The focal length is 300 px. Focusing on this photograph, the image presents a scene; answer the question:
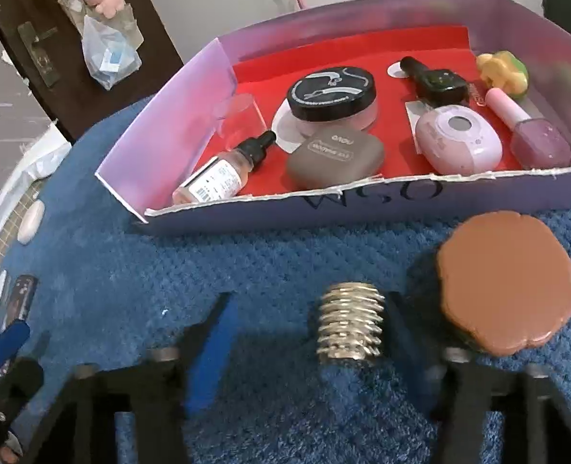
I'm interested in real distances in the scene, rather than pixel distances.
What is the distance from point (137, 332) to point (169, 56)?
4.767 feet

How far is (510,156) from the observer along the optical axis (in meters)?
0.13

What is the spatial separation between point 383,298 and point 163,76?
1.43 meters

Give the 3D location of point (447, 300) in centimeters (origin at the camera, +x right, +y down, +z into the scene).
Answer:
(5.7, 2.5, 9.2)

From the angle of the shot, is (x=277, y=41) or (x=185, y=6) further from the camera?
(x=185, y=6)

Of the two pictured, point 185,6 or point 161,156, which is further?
point 185,6

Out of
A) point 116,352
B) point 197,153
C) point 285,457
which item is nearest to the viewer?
point 285,457

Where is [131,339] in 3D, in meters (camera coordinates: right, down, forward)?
(-0.098, 0.067, 0.159)

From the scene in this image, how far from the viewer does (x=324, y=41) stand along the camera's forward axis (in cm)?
24.8

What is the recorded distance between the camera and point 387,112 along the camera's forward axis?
19.6 centimetres

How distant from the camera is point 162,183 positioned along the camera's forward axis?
20.7 cm

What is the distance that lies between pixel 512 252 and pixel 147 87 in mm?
1353

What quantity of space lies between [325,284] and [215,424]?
8.7 centimetres

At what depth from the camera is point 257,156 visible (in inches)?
7.49

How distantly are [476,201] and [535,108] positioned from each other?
5.58 inches

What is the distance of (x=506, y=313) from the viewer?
3.10 inches

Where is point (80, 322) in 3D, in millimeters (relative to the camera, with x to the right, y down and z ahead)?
(-164, 72, 184)

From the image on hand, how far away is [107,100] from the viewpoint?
855 mm

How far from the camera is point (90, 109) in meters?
0.79

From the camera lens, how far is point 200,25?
43.75 inches

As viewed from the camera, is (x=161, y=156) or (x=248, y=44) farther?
(x=248, y=44)

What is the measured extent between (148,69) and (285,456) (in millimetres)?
1396

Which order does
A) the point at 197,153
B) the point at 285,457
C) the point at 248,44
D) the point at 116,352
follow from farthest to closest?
the point at 248,44, the point at 197,153, the point at 116,352, the point at 285,457
